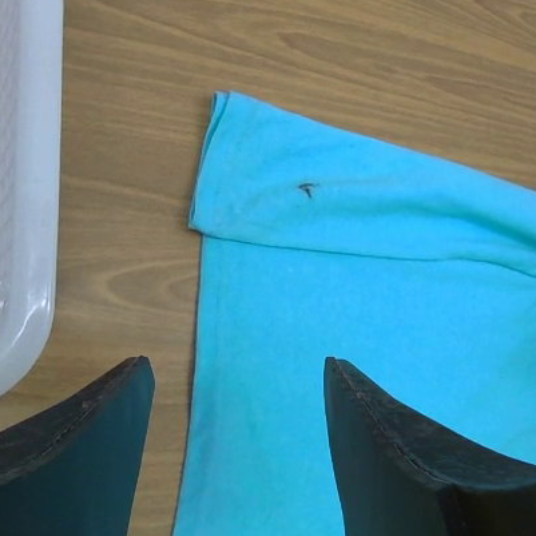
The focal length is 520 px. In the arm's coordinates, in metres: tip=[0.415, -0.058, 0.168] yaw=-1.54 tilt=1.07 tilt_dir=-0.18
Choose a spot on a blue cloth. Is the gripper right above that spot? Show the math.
Blue cloth: pixel (513, 313)
Going straight down, the gripper lands at: (152, 376)
Gap right in the image ≈ 0.263 m
Gap up in the image ≈ 0.045 m
Image right, in the arm's axes = (cos(yaw), sin(yaw)) = (cos(-1.54), sin(-1.54)) = (0.031, -1.000)
Image up, in the arm's axes = (-sin(yaw), cos(yaw)) = (1.000, 0.031)
Move = gap right × image right + gap up × image up = 0.263 × (0.031, -1.000) + 0.045 × (1.000, 0.031) = (0.053, -0.262) m
Goal = tip + move = (0.415, -0.058) + (0.053, -0.262) = (0.468, -0.320) m
Distance to move = √(0.053² + (-0.262)²) = 0.267 m
Lined up (within 0.02 m)? 0.267 ≥ 0.02, so no
